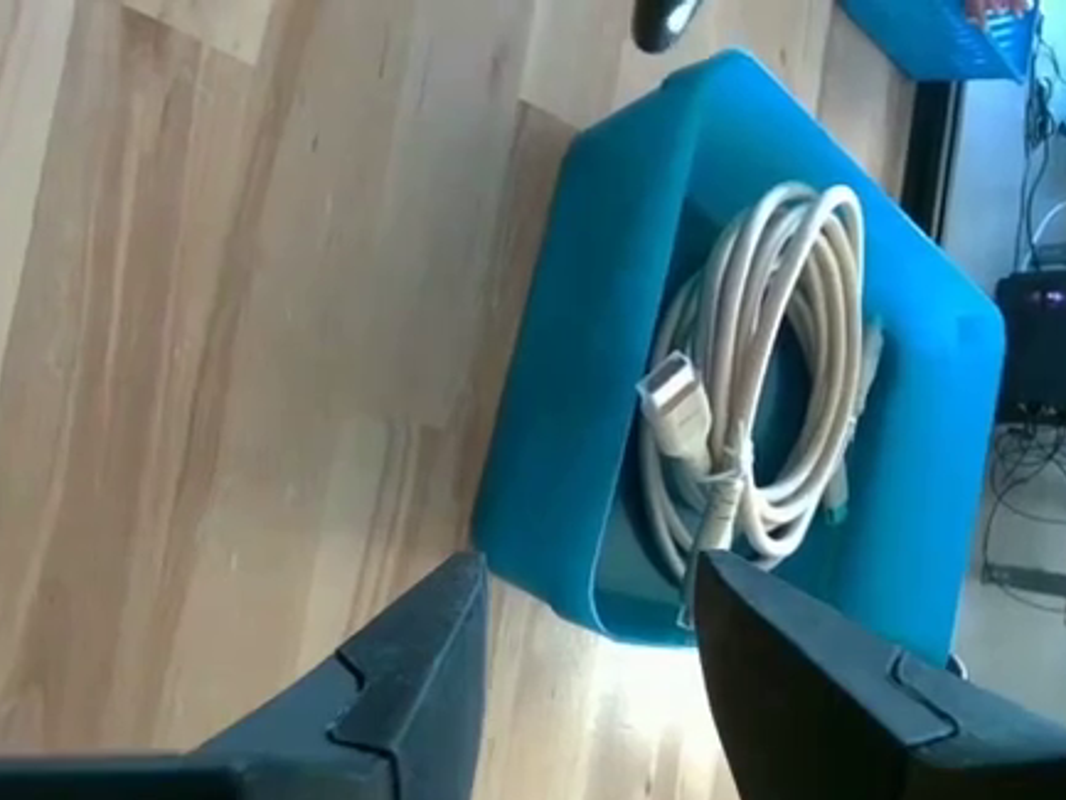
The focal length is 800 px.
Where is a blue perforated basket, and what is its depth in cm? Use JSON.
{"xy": [924, 35], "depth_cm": 40.1}
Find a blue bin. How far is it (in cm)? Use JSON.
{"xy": [766, 148], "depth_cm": 28.7}
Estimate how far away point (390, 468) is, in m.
0.256
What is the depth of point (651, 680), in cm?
34.4
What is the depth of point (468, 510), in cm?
27.7
